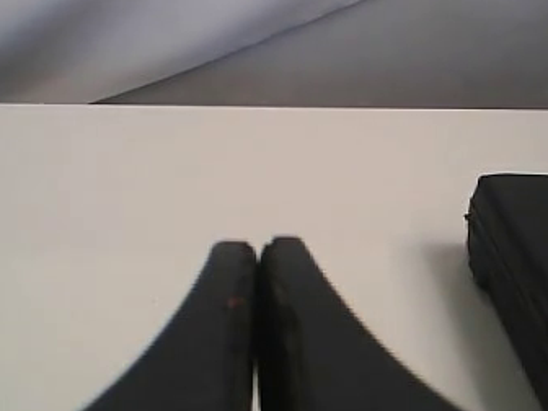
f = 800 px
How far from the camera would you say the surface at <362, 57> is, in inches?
39.0 in
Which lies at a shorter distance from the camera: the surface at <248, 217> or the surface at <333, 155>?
The surface at <248, 217>
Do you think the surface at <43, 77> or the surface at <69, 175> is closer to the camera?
The surface at <69, 175>
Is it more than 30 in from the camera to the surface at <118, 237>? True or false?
False
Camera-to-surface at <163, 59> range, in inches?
36.9 in
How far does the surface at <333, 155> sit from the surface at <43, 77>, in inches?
17.2 in
